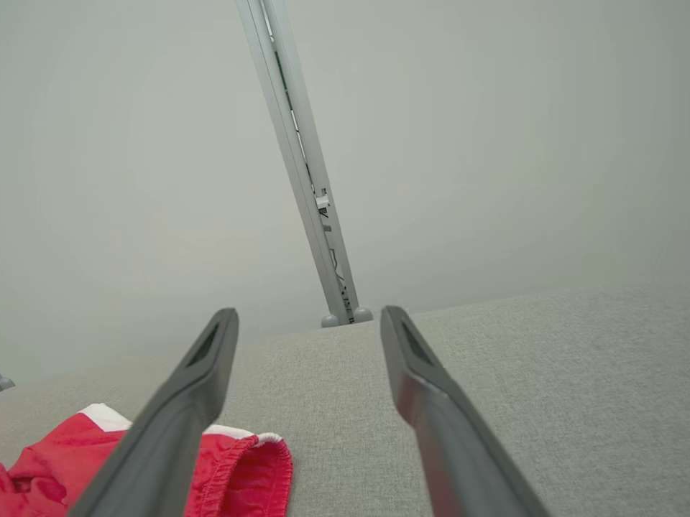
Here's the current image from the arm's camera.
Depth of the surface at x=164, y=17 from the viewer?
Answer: That's 56.9 cm.
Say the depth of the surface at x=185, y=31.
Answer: Approximately 57.6 cm.
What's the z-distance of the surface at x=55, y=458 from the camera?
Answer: Depth: 23.1 cm.
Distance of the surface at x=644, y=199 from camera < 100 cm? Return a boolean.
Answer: True
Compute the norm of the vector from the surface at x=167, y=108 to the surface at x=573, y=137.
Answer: About 68.4 cm apart.
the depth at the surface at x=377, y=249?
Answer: Roughly 69.6 cm.
